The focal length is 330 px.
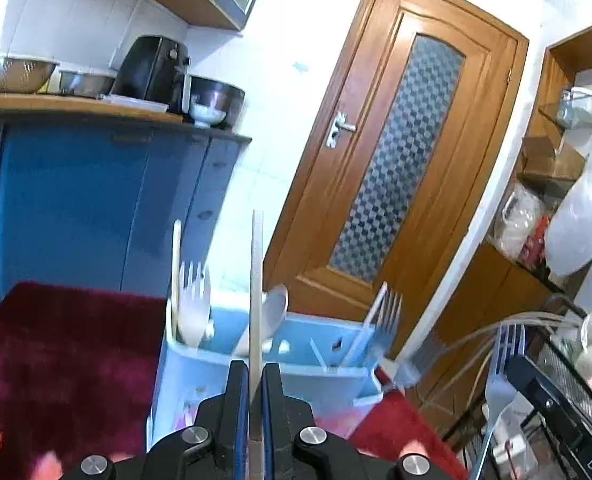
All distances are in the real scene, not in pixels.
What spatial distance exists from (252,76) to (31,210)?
1283 millimetres

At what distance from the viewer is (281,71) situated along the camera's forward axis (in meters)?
1.448

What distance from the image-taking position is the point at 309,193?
156.1cm

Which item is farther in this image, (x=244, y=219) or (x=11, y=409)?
(x=244, y=219)

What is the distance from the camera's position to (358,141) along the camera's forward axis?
1.475 m

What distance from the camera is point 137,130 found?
0.712 m

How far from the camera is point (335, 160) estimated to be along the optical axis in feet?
4.949

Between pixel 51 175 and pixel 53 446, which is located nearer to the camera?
pixel 53 446

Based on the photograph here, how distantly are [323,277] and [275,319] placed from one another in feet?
4.682

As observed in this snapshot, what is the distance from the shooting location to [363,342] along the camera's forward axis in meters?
0.295

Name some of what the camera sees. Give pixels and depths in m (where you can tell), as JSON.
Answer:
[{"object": "red floral cloth", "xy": [58, 360], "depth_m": 0.262}, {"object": "white chopstick", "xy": [256, 274]}, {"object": "pale blue utensil caddy", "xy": [202, 381], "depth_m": 0.185}]

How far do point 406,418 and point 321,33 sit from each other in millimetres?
1597

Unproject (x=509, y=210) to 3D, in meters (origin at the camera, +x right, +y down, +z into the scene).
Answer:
(0.915, -0.161, 1.194)

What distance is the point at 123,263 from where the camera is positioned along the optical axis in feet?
2.913

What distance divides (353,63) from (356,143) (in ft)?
1.313

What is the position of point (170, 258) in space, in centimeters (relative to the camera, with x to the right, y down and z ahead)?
(-49.3, 6.4, 123.0)

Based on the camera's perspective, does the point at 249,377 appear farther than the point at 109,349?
No

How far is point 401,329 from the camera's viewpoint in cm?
163.3
